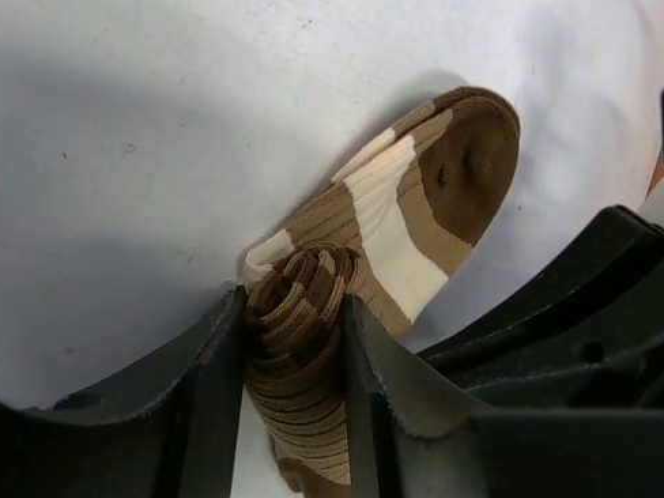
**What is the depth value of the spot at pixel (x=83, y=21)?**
That's 10.4 cm.

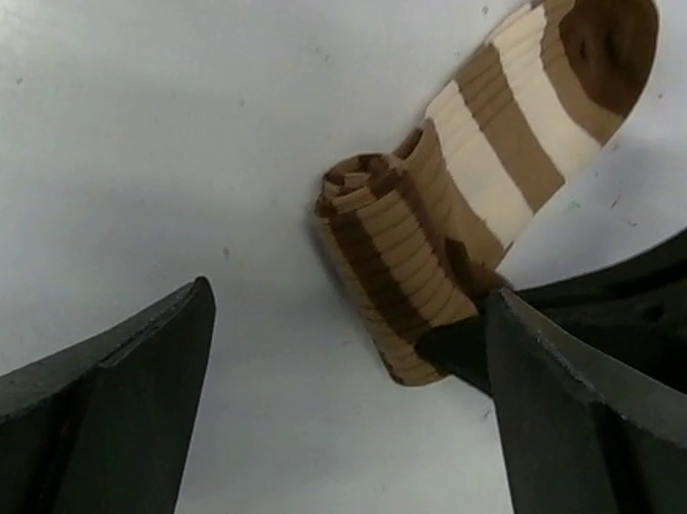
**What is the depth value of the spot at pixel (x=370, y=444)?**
That's 26.2 cm.

